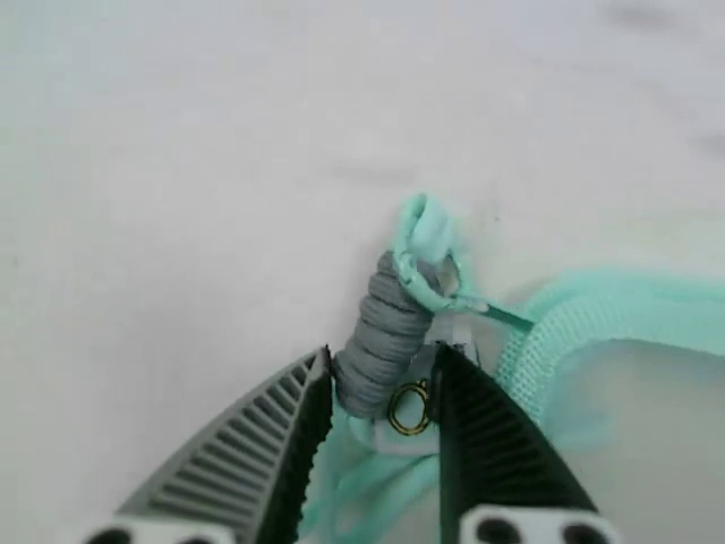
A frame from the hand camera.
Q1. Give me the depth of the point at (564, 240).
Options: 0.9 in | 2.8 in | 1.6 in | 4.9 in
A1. 4.9 in

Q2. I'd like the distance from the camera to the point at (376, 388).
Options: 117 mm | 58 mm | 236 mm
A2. 117 mm

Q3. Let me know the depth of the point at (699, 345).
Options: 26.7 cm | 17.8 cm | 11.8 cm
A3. 11.8 cm

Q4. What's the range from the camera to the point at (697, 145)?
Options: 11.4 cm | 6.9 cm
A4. 11.4 cm

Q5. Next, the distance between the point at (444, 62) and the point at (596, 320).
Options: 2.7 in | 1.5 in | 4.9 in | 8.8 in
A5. 2.7 in

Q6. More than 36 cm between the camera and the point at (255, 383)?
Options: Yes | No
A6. No

